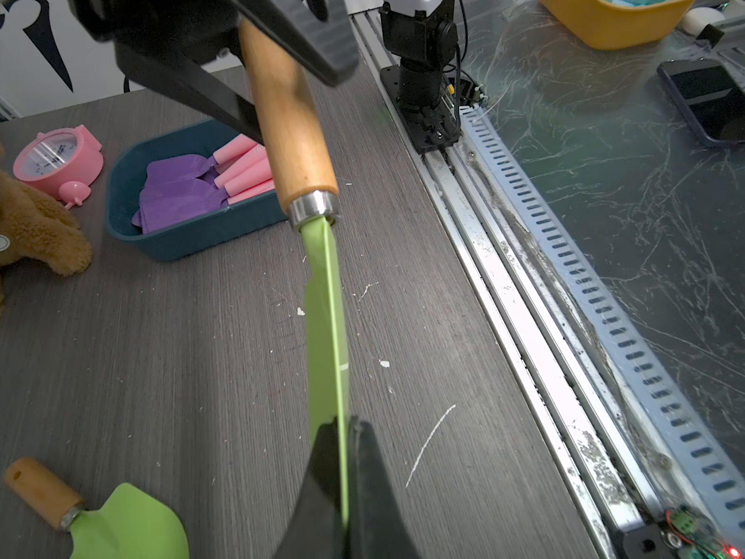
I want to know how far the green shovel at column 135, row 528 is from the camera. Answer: 0.264 m
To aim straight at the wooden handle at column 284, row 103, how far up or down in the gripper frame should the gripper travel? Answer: up by 0.084 m
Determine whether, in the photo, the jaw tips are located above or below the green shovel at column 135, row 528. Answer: above
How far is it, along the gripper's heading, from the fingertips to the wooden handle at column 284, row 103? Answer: 0.061 m
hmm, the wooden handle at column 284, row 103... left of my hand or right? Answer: left
